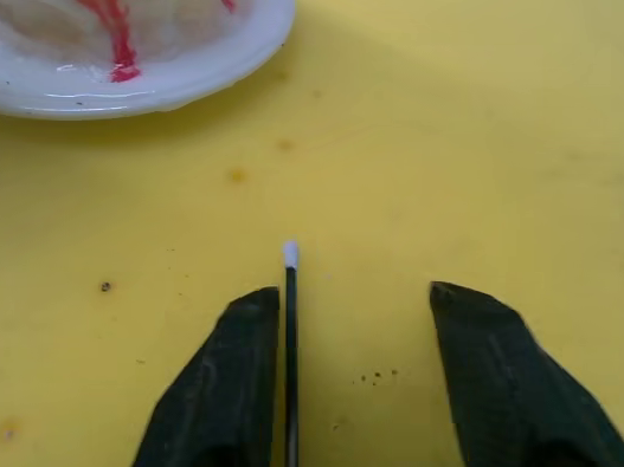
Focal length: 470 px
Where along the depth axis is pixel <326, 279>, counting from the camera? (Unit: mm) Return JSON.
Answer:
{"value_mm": 112}
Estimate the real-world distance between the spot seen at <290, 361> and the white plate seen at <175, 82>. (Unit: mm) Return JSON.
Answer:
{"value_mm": 84}
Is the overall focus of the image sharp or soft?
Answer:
Soft
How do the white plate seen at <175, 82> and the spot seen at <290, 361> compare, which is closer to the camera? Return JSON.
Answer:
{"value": "spot seen at <290, 361>"}
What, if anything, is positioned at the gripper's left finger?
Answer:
A thin dark stick with a white tip is positioned alongside the left finger.
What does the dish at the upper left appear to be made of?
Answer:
Glossy ceramic or plastic
